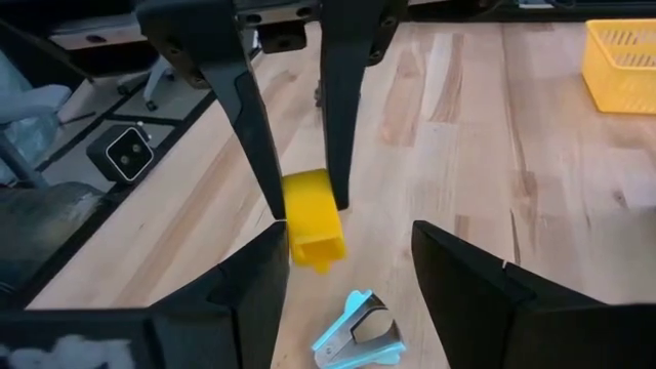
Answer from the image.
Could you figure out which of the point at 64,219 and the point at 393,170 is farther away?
The point at 64,219.
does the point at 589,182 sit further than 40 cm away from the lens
No.
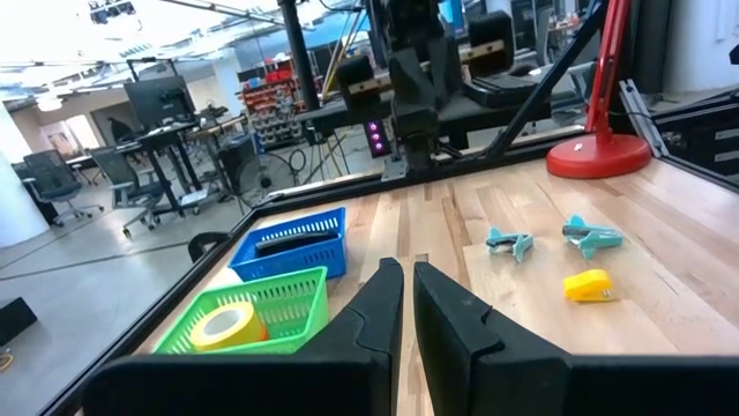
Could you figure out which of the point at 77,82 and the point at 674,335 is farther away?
The point at 77,82.
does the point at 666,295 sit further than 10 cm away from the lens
Yes.
